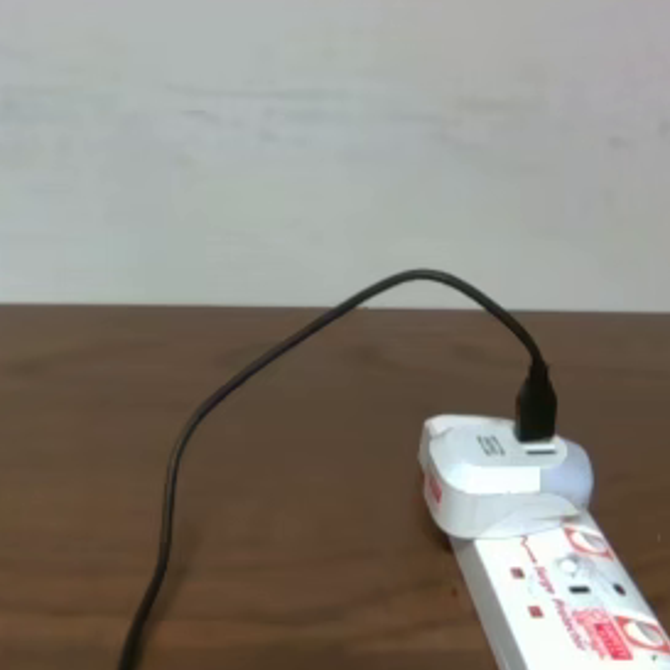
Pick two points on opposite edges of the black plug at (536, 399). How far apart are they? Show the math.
Actual size ≈ 3.4 cm
Edge pixels: (536, 361), (536, 440)
Size in the image = 440 - 361 = 79 px
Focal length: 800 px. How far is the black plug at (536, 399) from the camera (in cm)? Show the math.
Distance from the camera = focal length · actual size / size in the image = 800 · 3.4 / 79 = 34.4 cm
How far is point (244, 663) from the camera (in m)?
0.313
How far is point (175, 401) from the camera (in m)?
0.492
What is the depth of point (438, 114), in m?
0.550
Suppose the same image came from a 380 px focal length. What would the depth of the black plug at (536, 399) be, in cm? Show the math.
Distance from the camera = focal length · actual size / size in the image = 380 · 3.4 / 79 = 16.4 cm
